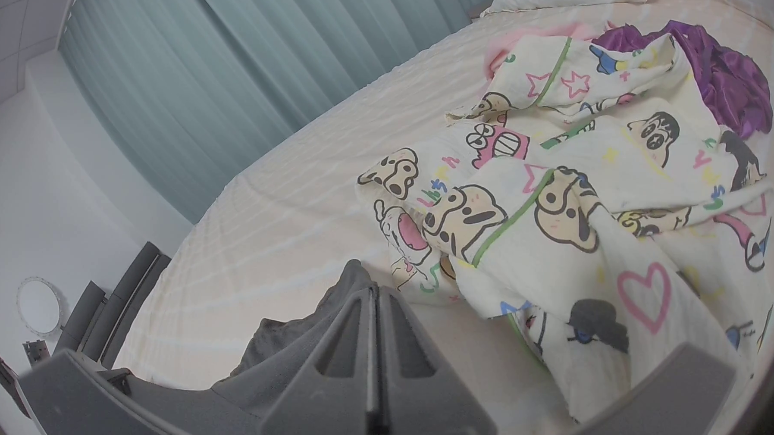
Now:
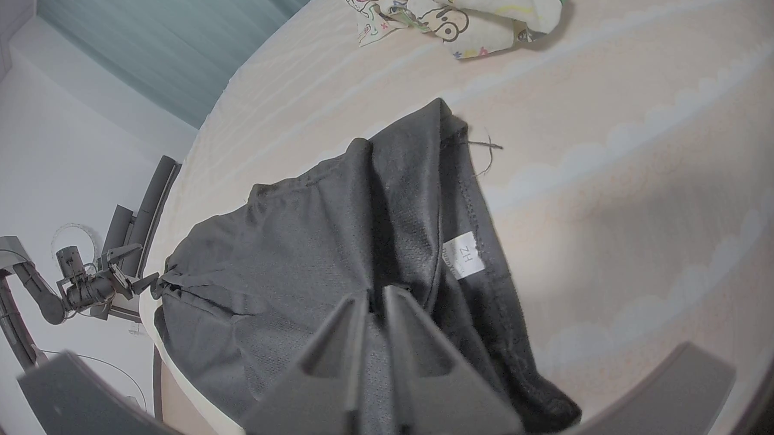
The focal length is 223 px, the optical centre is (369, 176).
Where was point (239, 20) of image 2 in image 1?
[245, 126]
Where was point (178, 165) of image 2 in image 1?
[163, 257]
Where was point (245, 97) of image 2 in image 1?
[231, 247]
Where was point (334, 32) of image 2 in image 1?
[348, 216]
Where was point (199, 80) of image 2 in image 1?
[199, 176]
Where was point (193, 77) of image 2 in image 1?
[193, 172]
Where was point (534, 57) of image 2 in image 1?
out of view
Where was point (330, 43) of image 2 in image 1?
[342, 239]
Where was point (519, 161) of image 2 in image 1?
out of view
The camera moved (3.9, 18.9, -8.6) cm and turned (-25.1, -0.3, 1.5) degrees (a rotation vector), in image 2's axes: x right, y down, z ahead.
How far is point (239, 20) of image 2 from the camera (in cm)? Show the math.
In image 1: (245, 126)
Lens distortion: too large to triangulate
Estimated depth: about 120.5 cm
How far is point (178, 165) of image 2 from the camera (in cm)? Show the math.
In image 1: (163, 257)
Lens distortion: too large to triangulate
Estimated depth: about 178.2 cm
